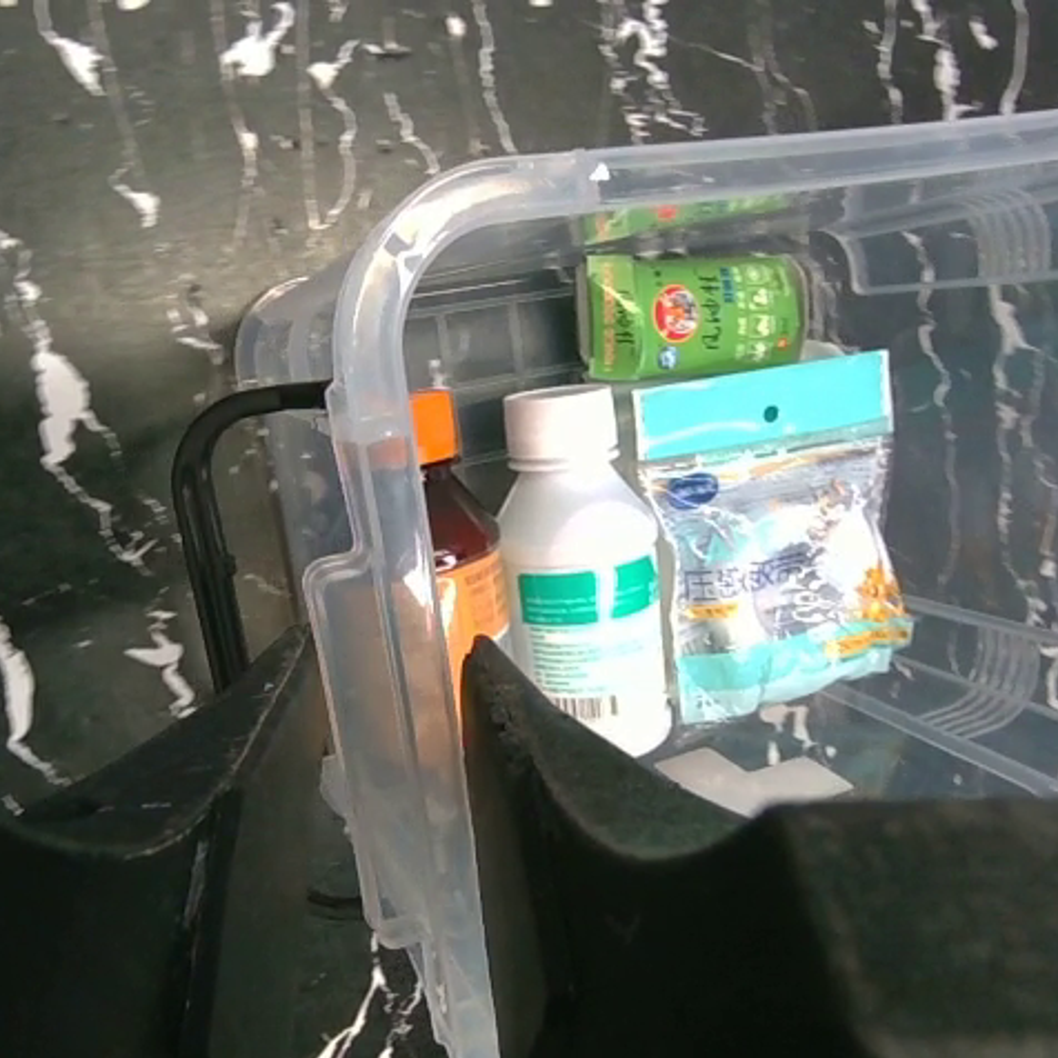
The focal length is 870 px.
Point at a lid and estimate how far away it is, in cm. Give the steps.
Position in the image: (563, 423)
Endpoints: (508, 432), (616, 420)
Size in pixels = sqrt((616 - 508)^2 + (432 - 420)^2) = 109 px
Physical size: about 2.7 cm
Distance from the camera = focal length * physical size / size in pixels = 870 * 2.7 / 109 = 21.6 cm
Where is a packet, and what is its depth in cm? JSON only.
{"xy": [765, 461], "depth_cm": 24.3}
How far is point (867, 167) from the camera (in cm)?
14.0
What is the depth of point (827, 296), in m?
0.290
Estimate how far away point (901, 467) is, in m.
0.313
